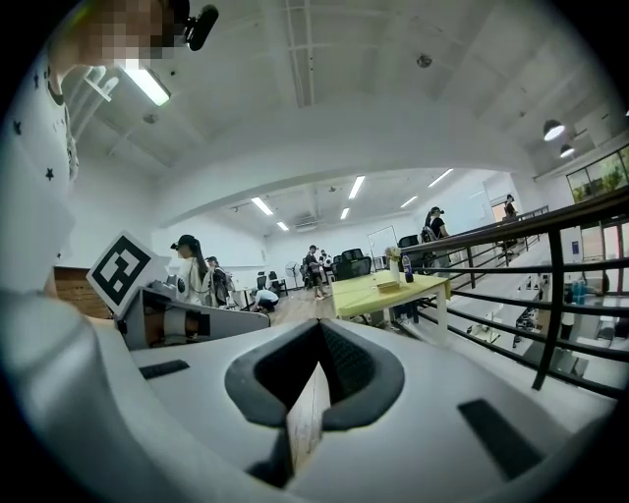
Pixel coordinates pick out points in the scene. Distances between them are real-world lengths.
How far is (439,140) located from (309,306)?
4.510 metres

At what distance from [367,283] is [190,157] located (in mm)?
3121

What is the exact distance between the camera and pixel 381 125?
5.447ft

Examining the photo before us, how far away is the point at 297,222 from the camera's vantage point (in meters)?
5.610

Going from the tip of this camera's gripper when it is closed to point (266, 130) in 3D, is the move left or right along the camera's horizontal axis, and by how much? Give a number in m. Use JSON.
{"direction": "left", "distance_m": 0.711}

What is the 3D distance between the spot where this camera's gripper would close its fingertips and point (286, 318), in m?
3.446

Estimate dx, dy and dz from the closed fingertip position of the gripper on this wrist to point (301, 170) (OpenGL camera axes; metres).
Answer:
(-0.200, 1.015, -1.612)

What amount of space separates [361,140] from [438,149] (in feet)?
4.463

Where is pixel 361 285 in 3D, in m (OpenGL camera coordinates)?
(0.426, -0.370, -1.409)

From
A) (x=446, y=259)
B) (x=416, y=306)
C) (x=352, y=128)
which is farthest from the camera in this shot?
(x=446, y=259)

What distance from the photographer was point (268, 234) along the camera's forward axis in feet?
18.824

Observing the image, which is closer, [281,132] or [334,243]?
[281,132]

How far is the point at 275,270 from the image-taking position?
574.1cm

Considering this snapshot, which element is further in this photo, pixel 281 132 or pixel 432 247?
pixel 281 132

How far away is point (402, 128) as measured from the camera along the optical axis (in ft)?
5.440

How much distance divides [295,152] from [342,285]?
1.757 m

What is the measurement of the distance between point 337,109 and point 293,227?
431.6 centimetres

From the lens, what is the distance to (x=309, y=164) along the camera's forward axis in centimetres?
171.7

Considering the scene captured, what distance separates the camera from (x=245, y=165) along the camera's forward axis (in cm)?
172.3

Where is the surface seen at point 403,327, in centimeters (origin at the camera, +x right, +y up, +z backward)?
(103.3, -96.6, -152.8)

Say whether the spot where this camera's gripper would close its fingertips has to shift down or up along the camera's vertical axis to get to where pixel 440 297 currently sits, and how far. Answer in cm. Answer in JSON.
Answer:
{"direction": "down", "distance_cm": 29.3}

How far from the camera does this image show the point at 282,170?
1720 millimetres

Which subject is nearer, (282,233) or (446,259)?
(446,259)

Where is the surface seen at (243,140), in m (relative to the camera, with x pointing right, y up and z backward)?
(-1.063, 1.524, -1.720)

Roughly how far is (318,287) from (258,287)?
6.897 ft

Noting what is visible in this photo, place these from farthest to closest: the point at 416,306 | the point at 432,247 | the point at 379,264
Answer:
the point at 379,264
the point at 416,306
the point at 432,247

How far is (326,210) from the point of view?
216.54 inches
